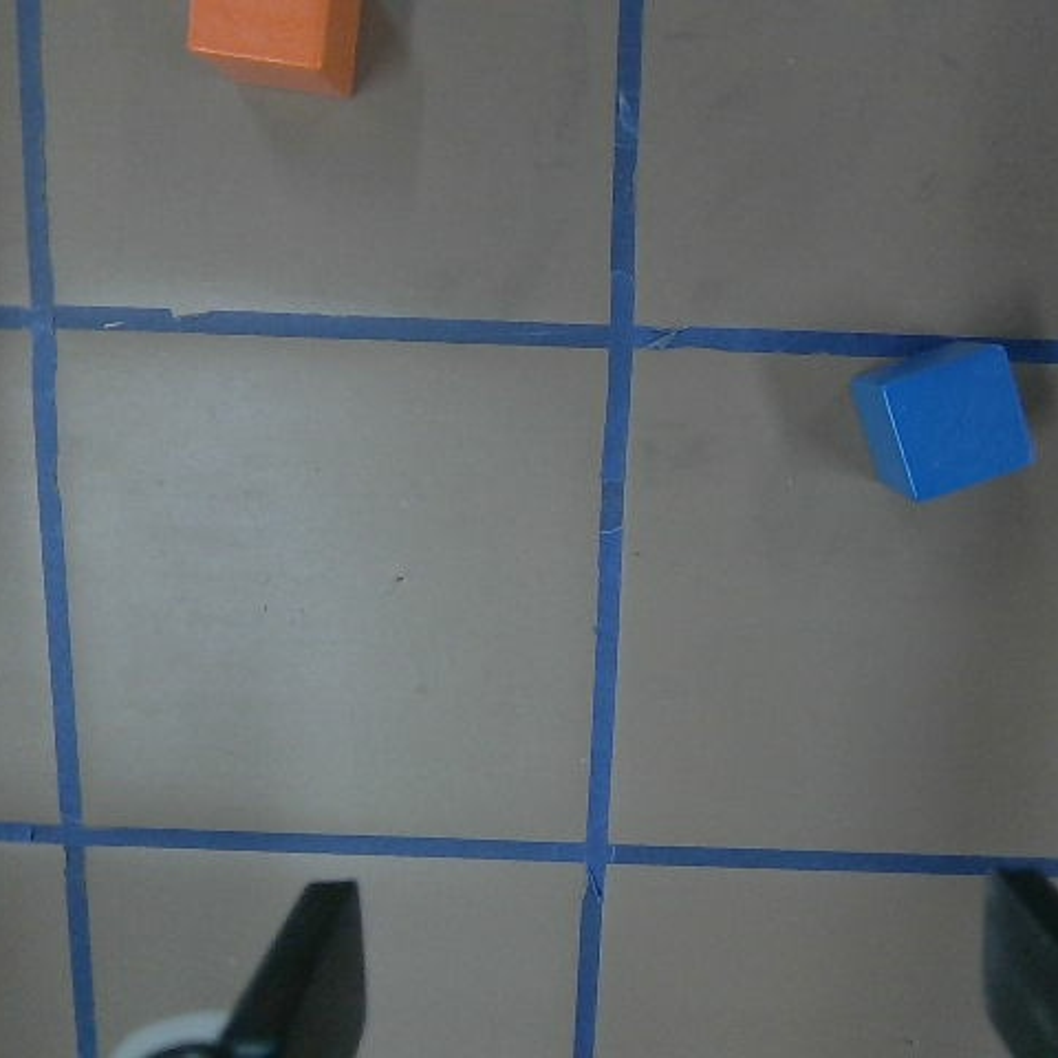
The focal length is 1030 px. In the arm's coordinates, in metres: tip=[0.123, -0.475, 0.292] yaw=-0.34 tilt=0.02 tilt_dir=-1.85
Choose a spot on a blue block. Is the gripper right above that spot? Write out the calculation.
Blue block: pixel (942, 413)
Spot straight below the gripper: (618, 574)
Offset right in the picture: about 0.124 m
Offset up in the picture: about 0.068 m
Picture right, in the arm's axes = (cos(yaw), sin(yaw)) = (cos(-0.34), sin(-0.34)) = (0.943, -0.333)
Picture up, in the arm's axes = (-sin(yaw), cos(yaw)) = (0.333, 0.943)
Move = offset right * picture right + offset up * picture up = 0.124 * (0.943, -0.333) + 0.068 * (0.333, 0.943) = (0.140, 0.023) m
New position = tip + move = (0.123, -0.475) + (0.140, 0.023) = (0.263, -0.452) m
Length of the move = sqrt(0.140^2 + 0.023^2) = 0.142 m
Lined up (within 0.02 m)? 0.142 >= 0.02, so no
